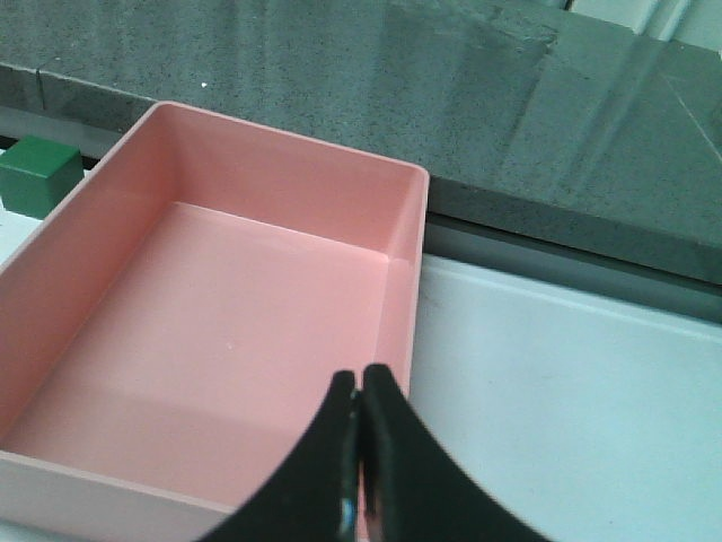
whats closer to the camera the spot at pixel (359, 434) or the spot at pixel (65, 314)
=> the spot at pixel (359, 434)
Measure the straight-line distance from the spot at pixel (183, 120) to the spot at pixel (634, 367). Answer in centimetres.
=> 45.9 centimeters
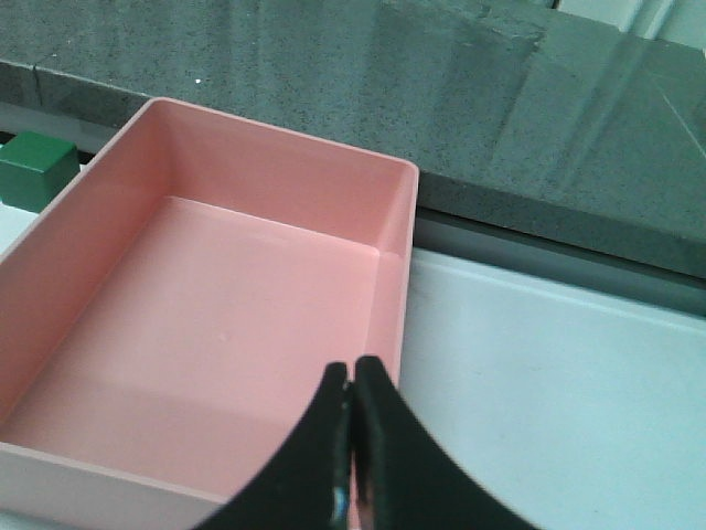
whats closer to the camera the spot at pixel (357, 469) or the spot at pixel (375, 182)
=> the spot at pixel (357, 469)
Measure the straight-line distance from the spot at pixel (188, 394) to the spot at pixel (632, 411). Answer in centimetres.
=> 36.6 centimeters
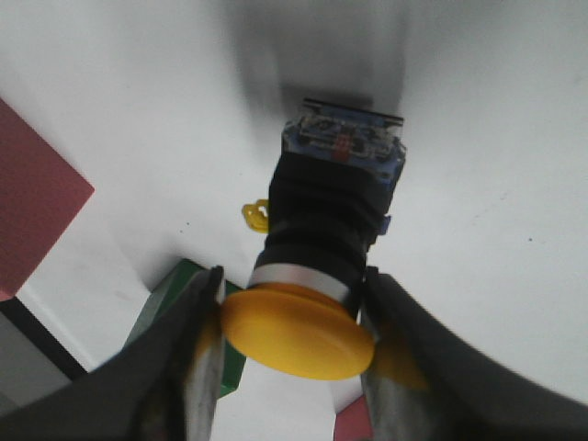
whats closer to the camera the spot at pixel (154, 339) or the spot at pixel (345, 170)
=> the spot at pixel (154, 339)
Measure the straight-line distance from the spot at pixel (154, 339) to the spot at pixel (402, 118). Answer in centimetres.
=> 9.3 centimeters
